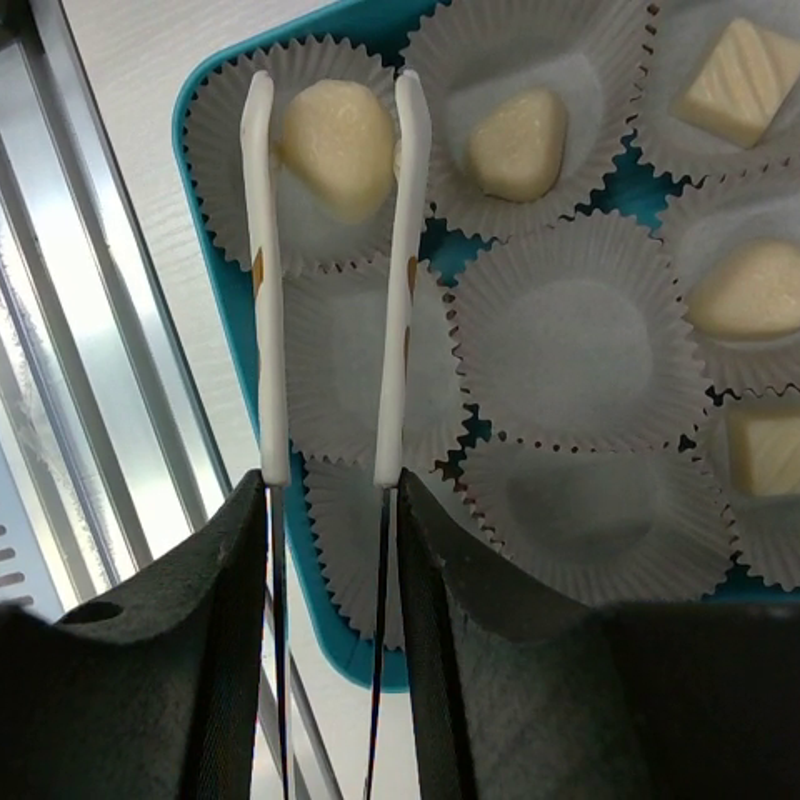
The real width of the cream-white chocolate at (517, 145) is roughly 2.8 cm.
